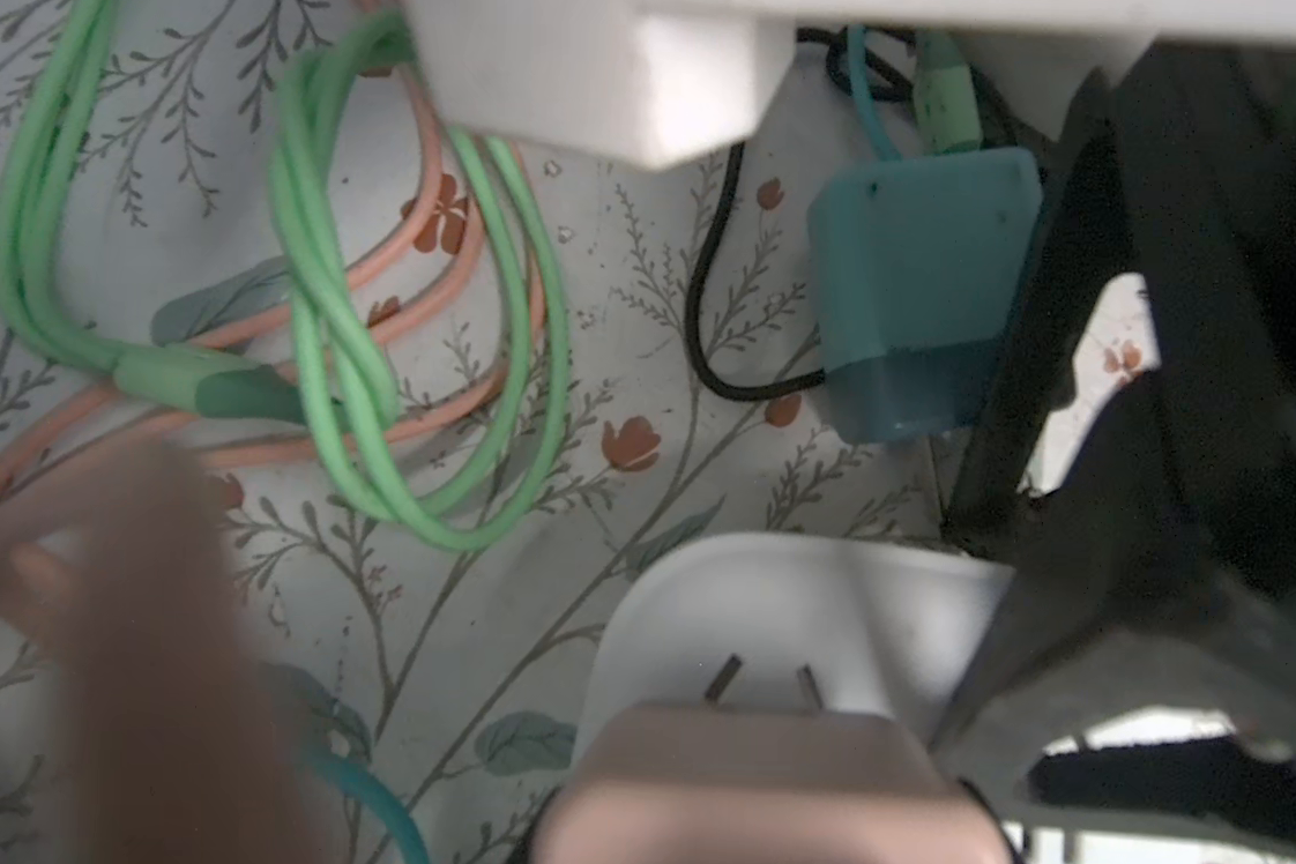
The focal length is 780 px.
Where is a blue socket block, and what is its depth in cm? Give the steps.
Pixel: (921, 228)
Endpoints: (917, 158), (948, 428)
Apparent size = sqrt((948 - 917)^2 + (428 - 158)^2) = 272 px
Physical size: about 4.5 cm
Distance = focal length * physical size / apparent size = 780 * 4.5 / 272 = 12.9 cm
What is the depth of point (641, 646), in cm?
12.0
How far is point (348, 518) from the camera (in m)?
0.15
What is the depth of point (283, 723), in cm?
14.1
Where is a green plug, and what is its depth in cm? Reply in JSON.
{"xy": [236, 396], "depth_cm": 13.1}
